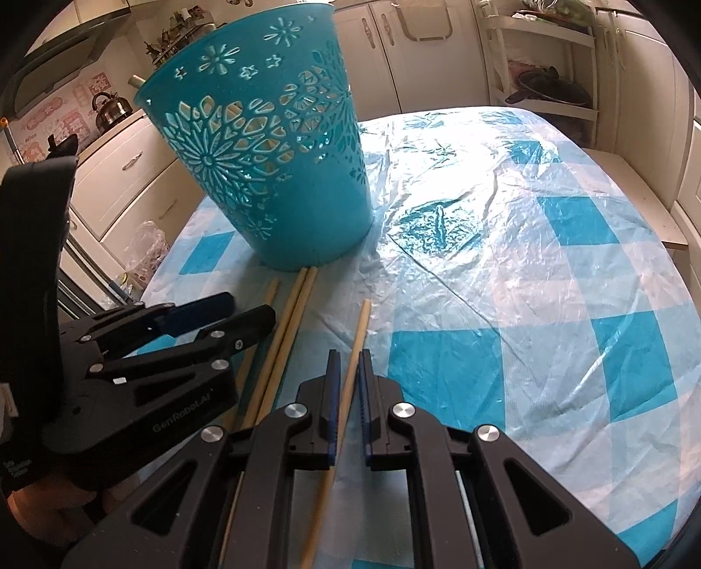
Seen from the camera, the spot at (457, 290) lies at a depth of 14 cm.
Going straight from the spot at (457, 290) to the spot at (140, 382) covers 16 cm.
Along the camera's viewing axis, the spot at (279, 419) is 7 cm out.
Out of the spot at (412, 230) and the spot at (170, 154), the one further from the camera is the spot at (170, 154).
